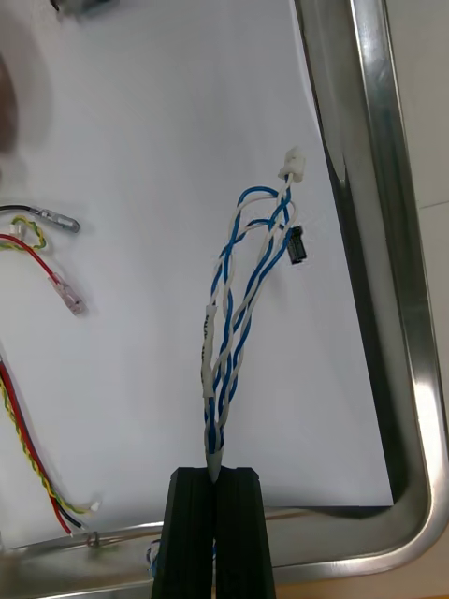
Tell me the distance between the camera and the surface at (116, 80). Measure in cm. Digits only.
15.5
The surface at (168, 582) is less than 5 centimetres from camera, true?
No.
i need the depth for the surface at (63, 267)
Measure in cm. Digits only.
17.4
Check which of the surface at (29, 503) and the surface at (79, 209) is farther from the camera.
surface at (29, 503)
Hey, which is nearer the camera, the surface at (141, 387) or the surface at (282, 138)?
surface at (282, 138)
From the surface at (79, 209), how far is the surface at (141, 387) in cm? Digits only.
9.0
